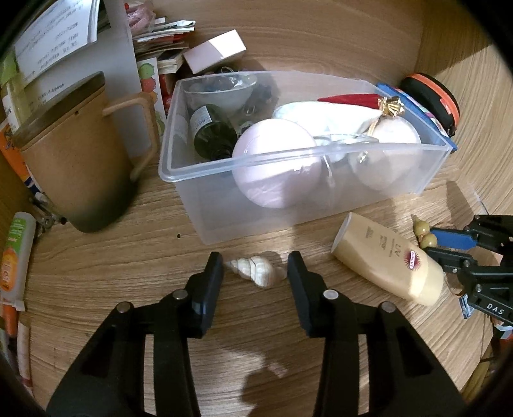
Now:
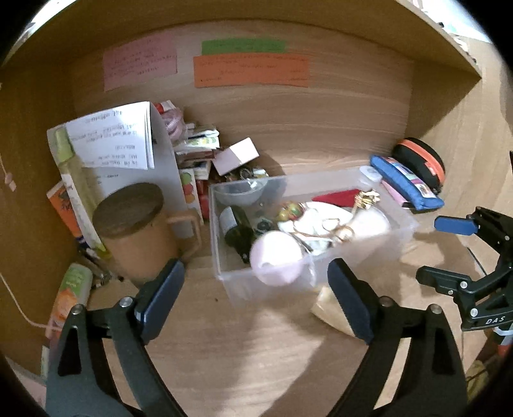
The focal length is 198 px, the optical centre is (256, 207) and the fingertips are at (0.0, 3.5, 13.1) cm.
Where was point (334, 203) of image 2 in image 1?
[352, 103]
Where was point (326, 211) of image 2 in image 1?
[343, 108]
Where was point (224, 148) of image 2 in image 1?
[201, 43]
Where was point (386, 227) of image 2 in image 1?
[418, 141]
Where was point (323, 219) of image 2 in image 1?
[340, 117]
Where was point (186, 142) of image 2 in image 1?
[151, 31]
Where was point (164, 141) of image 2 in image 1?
[119, 19]
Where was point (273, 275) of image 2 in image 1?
[269, 170]
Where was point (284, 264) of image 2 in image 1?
[289, 150]
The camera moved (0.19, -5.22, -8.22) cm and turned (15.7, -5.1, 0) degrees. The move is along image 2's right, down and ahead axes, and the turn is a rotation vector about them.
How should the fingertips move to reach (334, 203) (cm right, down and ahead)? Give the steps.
In image 1: (352, 103)
Lens distortion: too large to triangulate
Depth ≈ 25.9 cm
Right of the camera ≈ 10.8 cm
Down from the camera ≈ -0.6 cm
From the fingertips = (right, down, depth) − fingertips = (10.8, -0.6, 25.9) − (0.0, 3.5, 13.1) = (10.8, -4.1, 12.8) cm
Between the fingers? no
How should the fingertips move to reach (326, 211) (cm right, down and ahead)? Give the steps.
In image 1: (343, 108)
Lens distortion: too large to triangulate
Depth ≈ 24.6 cm
Right of the camera ≈ 9.0 cm
Down from the camera ≈ 0.5 cm
From the fingertips = (right, down, depth) − fingertips = (9.0, 0.5, 24.6) − (0.0, 3.5, 13.1) = (9.0, -3.0, 11.5) cm
Between the fingers? no
